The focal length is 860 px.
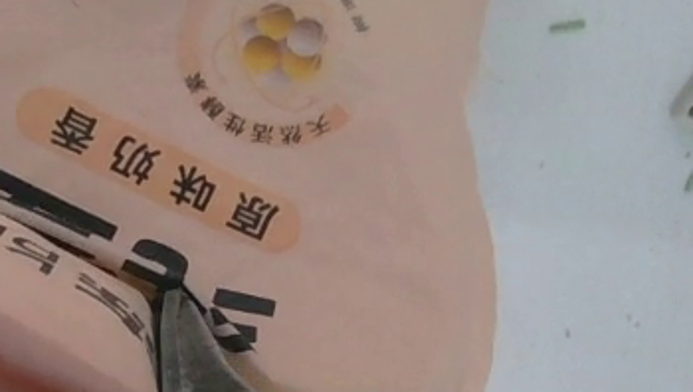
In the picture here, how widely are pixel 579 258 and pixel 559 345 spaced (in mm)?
28

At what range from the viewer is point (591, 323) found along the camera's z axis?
29.1 cm

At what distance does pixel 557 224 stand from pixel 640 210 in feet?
0.085

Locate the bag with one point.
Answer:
(14,94)

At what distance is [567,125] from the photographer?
0.290 metres

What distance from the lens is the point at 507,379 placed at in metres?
0.288

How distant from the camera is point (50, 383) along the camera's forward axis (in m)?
0.084

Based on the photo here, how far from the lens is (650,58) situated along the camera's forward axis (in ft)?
0.963

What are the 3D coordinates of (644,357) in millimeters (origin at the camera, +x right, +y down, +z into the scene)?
(91, 51, 293)

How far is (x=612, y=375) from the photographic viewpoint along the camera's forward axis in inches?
11.49

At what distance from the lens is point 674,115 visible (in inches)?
11.59

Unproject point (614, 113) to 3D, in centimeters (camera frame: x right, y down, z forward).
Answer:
(8.2, -2.6, 29.2)

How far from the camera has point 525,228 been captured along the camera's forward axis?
288 mm
